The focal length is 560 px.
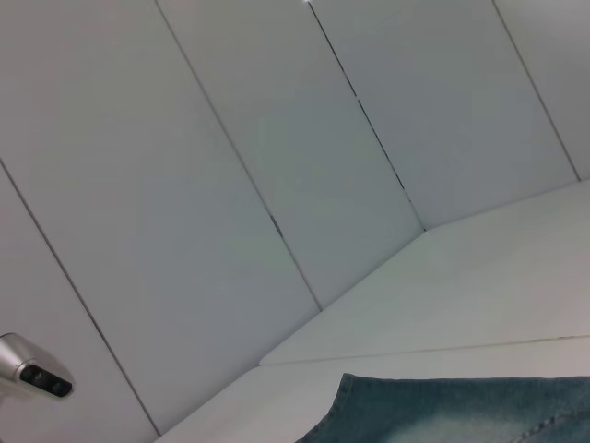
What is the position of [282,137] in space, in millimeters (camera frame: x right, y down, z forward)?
(-36, -178, 1157)

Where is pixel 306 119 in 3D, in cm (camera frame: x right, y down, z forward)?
(1.4, -22.5, 120.2)

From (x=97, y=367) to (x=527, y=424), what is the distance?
25.91 inches

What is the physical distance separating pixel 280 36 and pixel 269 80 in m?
0.113

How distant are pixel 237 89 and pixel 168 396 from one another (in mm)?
596

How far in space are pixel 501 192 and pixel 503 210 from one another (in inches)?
1.79

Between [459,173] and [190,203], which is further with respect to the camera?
[459,173]

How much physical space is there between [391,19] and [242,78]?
331mm

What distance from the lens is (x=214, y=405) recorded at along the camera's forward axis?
2.942 feet

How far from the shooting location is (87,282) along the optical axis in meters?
0.886

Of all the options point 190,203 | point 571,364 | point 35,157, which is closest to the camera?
point 571,364

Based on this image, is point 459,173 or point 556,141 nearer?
point 556,141

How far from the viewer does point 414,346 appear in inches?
27.66

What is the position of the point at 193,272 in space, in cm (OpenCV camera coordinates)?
(-18.9, 8.6, 98.5)

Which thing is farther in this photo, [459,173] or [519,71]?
[459,173]

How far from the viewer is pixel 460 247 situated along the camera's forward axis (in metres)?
1.038

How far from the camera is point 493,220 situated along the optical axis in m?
1.100

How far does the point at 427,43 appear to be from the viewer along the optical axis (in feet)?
3.715

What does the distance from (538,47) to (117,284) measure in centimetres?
82.9

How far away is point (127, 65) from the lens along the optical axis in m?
1.005

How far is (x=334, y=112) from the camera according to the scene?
1249 millimetres

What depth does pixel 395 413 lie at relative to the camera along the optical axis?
1.770ft

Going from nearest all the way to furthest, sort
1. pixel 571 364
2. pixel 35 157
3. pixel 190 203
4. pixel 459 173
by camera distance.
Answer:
1. pixel 571 364
2. pixel 35 157
3. pixel 190 203
4. pixel 459 173
